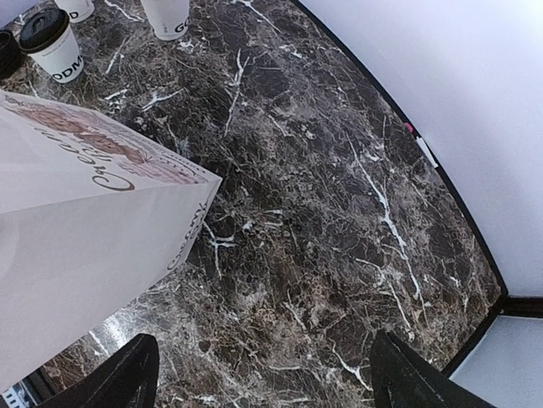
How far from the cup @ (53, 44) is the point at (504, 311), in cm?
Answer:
approx. 94.4 centimeters
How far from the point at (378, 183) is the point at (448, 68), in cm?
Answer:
approx. 21.6 centimeters
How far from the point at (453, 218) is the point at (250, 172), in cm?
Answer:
approx. 35.4 centimeters
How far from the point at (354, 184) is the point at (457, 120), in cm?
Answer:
approx. 21.1 centimeters
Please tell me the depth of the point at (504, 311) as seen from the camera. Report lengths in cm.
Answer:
approx. 43.9 centimeters
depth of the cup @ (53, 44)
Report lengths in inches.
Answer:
approx. 11.8 inches
